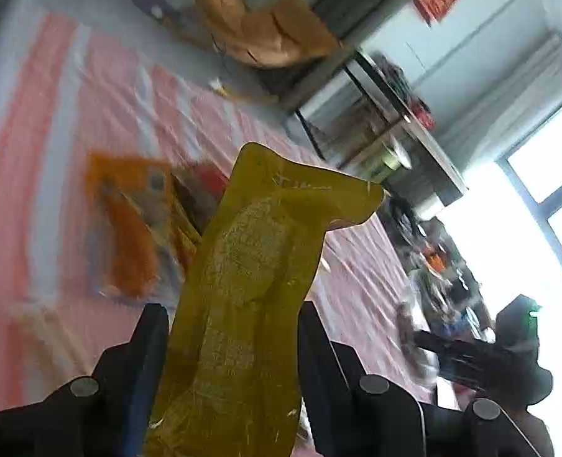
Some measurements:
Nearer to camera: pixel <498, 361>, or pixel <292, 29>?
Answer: Between pixel <292, 29> and pixel <498, 361>, the nearer to the camera turns out to be pixel <498, 361>.
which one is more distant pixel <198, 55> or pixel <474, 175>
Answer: Given pixel <198, 55> and pixel <474, 175>, the farther one from the lens is pixel <474, 175>.
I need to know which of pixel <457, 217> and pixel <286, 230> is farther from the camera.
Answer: Of the two, pixel <457, 217> and pixel <286, 230>, the farther is pixel <457, 217>.
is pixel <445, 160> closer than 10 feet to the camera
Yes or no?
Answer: yes
